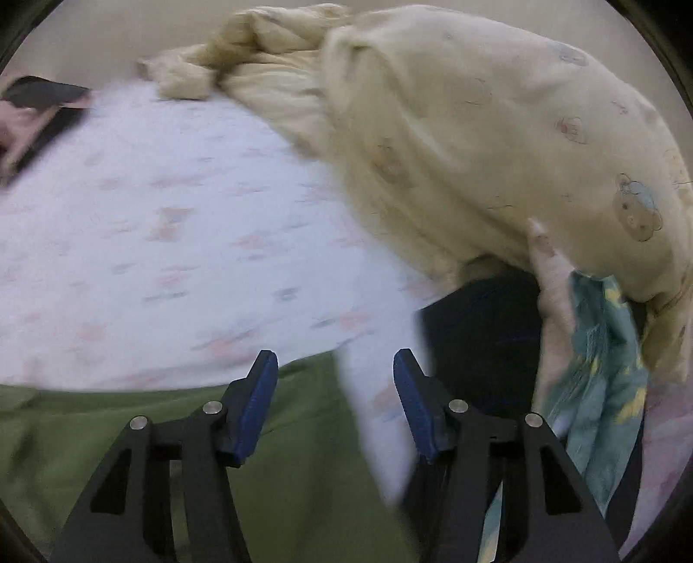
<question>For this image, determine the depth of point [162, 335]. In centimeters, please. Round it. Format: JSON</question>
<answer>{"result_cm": 19}</answer>
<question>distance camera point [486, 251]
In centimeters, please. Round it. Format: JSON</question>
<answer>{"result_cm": 24}</answer>
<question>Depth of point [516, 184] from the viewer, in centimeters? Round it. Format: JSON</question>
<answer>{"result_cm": 19}</answer>
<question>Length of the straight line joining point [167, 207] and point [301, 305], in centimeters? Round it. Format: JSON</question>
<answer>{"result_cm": 22}</answer>
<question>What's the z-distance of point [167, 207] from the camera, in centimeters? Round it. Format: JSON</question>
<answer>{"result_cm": 27}</answer>
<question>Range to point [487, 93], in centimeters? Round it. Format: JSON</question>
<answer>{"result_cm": 17}</answer>
